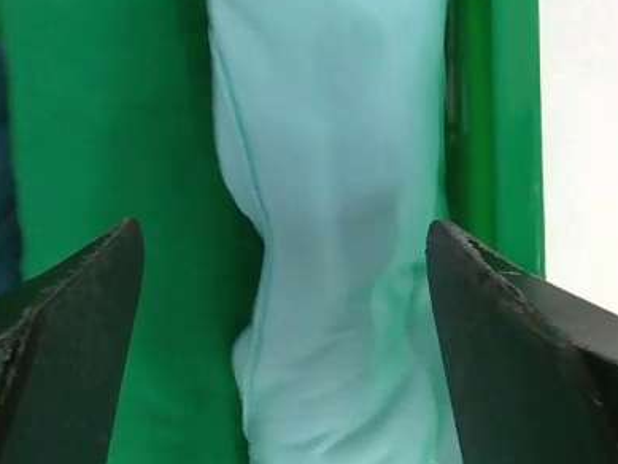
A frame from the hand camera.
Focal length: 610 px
How far should the end effector advance along its axis to be level with the green bin located at (512, 18)? Give it in mm.
60 millimetres
How should I move, left or right, to get my gripper in line with the rolled light turquoise t-shirt located at (334, 97)?
right
Would the gripper have to move left or right to meet the green bin located at (512, 18)?
right
Where does the dark green cloth roll located at (81, 65) sit laterally compared with the fingertips? Give it in mm.
left 64 millimetres
